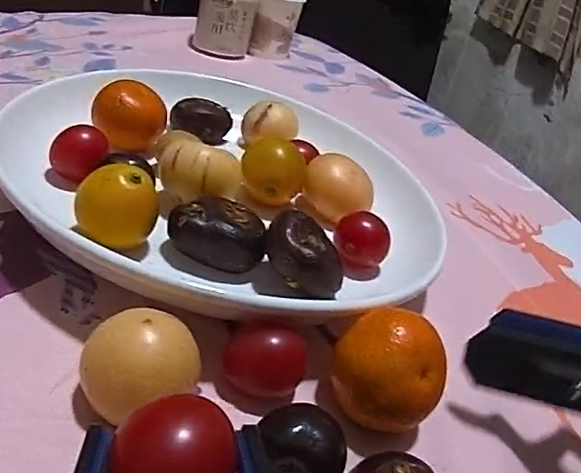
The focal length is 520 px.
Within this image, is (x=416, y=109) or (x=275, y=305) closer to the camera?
(x=275, y=305)

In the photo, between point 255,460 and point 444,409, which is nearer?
point 255,460

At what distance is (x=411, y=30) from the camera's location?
1.692 m

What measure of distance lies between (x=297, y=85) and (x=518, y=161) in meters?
1.326

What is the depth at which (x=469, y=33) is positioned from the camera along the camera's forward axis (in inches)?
68.11

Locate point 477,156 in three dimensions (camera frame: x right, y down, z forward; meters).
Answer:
(0.202, -0.088, 0.530)

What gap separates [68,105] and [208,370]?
0.682ft

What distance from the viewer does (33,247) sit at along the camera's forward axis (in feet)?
0.721

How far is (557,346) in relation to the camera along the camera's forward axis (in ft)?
0.463

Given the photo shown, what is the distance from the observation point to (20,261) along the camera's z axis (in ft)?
0.692

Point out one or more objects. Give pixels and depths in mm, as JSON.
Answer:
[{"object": "white plate", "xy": [419, 247], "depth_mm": 285}, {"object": "dark plum", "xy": [304, 445], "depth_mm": 155}, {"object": "red tomato", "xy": [172, 459], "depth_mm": 96}, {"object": "can", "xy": [226, 19], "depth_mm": 563}, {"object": "pale yellow fruit", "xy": [139, 365], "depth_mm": 151}, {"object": "paper cup", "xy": [276, 21], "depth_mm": 606}]

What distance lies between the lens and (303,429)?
0.519ft

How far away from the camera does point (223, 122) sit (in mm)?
347

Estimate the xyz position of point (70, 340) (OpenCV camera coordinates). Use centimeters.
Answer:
(-8.5, 3.9, 18.6)

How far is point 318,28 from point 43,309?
1490 mm

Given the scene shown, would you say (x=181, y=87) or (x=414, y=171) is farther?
(x=414, y=171)

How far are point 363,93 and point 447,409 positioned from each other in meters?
0.452

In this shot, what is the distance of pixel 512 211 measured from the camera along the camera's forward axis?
1.466 ft
